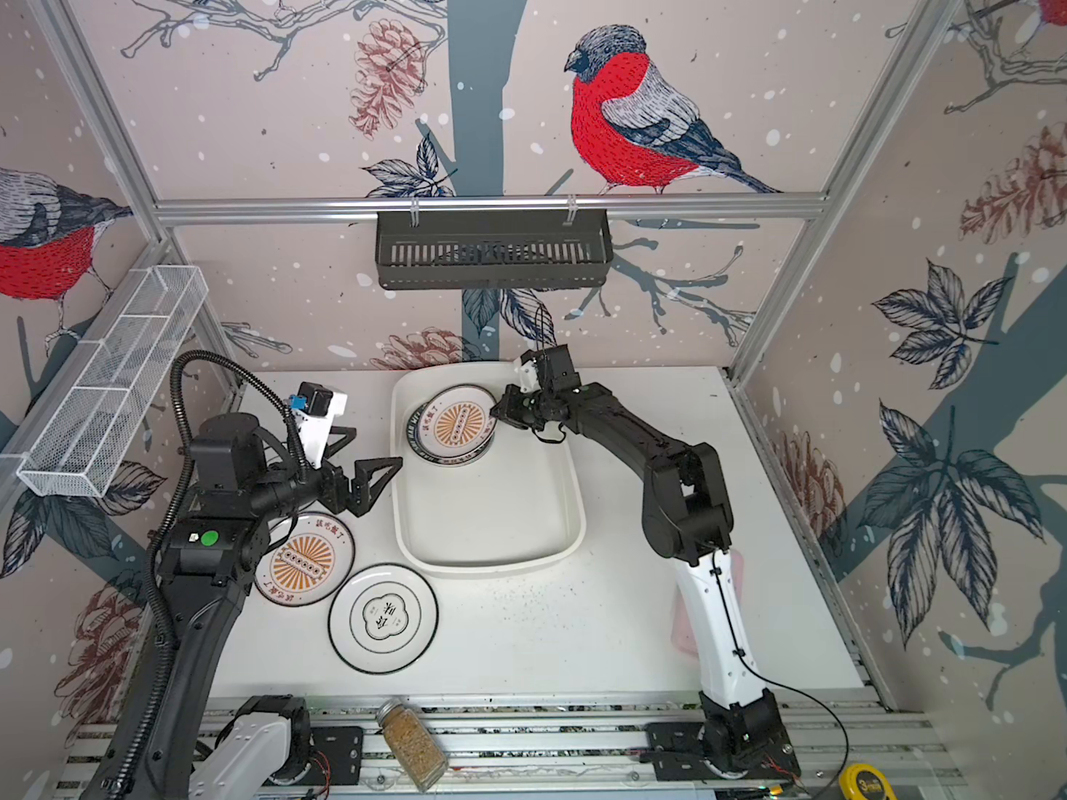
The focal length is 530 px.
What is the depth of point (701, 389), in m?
1.21
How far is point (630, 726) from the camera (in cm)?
77.9
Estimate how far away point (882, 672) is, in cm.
86.2
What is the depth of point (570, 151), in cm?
90.1
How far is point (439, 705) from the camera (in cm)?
81.6
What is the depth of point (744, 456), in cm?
110.5
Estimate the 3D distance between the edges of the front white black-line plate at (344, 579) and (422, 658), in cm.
18.3
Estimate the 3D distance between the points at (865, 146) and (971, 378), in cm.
42.0
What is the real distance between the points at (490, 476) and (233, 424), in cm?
60.3
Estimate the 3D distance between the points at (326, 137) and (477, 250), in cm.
34.7
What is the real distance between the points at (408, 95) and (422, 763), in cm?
98.0
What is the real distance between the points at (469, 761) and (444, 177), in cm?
93.7
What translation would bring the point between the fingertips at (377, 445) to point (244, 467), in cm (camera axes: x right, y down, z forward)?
-10.9, 1.5, -16.0
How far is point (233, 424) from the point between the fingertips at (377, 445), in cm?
20.1
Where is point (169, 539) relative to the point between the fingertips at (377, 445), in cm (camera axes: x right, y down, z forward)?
-16.3, 7.8, -20.0
